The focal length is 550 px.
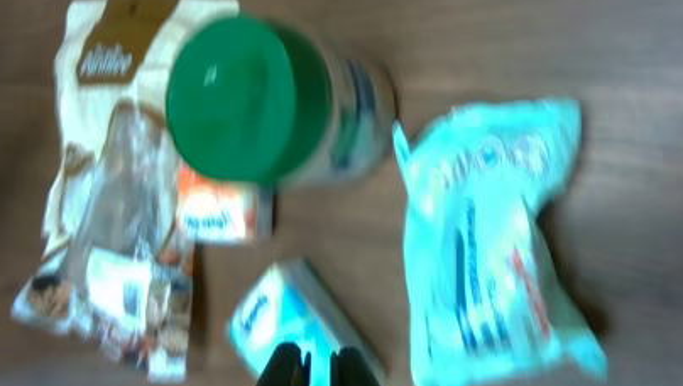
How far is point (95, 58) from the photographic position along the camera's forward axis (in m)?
0.331

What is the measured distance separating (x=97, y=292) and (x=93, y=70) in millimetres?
135

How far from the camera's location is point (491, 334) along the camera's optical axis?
20.5 cm

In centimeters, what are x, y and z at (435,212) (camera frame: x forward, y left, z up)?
(21.9, -3.7, -0.8)

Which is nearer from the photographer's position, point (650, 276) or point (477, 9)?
point (650, 276)

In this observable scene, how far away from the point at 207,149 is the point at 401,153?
89 mm

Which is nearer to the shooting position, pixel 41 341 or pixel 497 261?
pixel 497 261

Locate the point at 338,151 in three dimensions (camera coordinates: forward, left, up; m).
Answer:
(0.221, 0.001, 0.017)

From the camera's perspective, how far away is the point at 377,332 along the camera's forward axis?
0.270 metres

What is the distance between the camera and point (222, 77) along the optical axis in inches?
8.04

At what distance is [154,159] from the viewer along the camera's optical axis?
31.1 cm

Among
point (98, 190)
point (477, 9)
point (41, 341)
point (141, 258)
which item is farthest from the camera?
point (41, 341)

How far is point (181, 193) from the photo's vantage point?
11.53 inches

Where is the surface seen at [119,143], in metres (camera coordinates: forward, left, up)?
(0.326, 0.133, 0.030)

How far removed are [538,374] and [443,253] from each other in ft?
0.229

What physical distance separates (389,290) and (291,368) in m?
0.189

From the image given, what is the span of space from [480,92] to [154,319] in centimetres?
21.5

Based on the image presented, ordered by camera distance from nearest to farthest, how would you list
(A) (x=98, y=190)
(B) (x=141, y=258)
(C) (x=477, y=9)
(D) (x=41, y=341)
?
(C) (x=477, y=9), (B) (x=141, y=258), (A) (x=98, y=190), (D) (x=41, y=341)

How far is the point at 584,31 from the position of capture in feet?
0.706

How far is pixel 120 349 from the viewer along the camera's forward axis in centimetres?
32.6

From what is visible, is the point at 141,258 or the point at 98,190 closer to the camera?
the point at 141,258

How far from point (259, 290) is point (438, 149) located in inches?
4.60

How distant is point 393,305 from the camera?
264 millimetres
